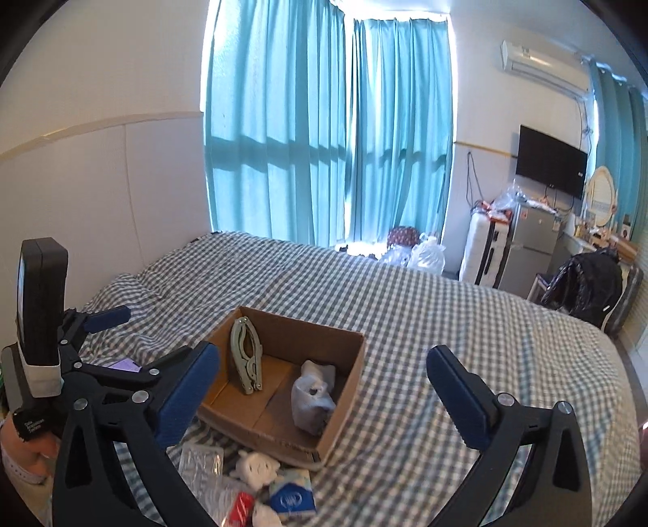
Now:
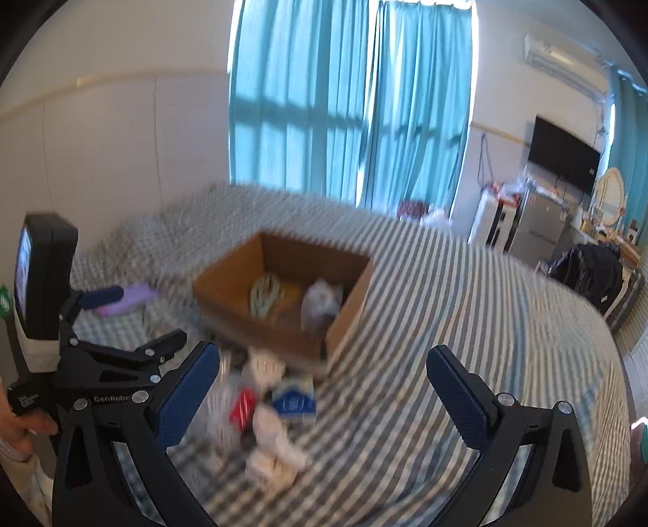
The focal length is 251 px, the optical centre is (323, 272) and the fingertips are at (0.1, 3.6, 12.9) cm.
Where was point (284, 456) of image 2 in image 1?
out of view
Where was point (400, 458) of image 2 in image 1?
out of view
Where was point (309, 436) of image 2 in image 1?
[310, 525]
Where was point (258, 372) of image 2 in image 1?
[252, 475]
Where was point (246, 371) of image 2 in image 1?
[240, 472]
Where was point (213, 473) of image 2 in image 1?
out of view
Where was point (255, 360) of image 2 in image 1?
[248, 463]
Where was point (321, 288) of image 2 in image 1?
[312, 375]
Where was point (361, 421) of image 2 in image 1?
[361, 508]
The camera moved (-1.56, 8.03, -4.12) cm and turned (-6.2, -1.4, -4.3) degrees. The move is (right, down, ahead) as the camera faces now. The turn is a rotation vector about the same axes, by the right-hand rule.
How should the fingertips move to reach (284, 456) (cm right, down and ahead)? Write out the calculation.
Same point in image 1: out of view, so can't triangulate
Estimated depth ~ 19.5 cm
Right of the camera ~ -3.8 cm
Down from the camera ~ 18.0 cm
Offset = (right, down, depth) - fingertips = (-3.8, 18.0, 19.5) - (0.1, 3.6, 12.9) = (-3.9, 14.4, 6.6) cm
Would closing now pinch that exact spot? no
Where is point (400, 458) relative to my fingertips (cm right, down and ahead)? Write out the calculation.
Same point in image 1: out of view, so can't triangulate
Estimated depth ~ 21.4 cm
Right of the camera ~ 8.6 cm
Down from the camera ~ 20.8 cm
Offset = (right, down, depth) - fingertips = (8.6, 20.8, 21.4) - (0.1, 3.6, 12.9) = (8.5, 17.2, 8.5) cm
Would closing now pinch that exact spot? no
